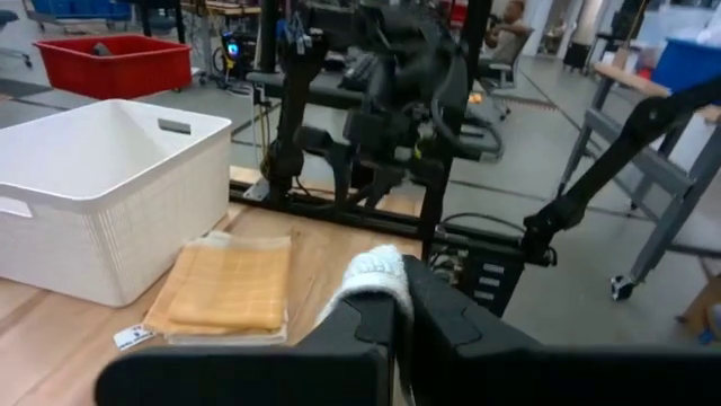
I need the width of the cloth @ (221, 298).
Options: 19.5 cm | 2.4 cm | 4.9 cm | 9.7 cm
19.5 cm
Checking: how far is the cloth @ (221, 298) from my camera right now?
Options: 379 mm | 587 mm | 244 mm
587 mm
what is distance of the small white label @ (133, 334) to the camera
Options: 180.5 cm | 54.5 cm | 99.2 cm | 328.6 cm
54.5 cm
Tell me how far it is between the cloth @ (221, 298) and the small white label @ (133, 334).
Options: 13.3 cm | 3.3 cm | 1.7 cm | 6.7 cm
13.3 cm
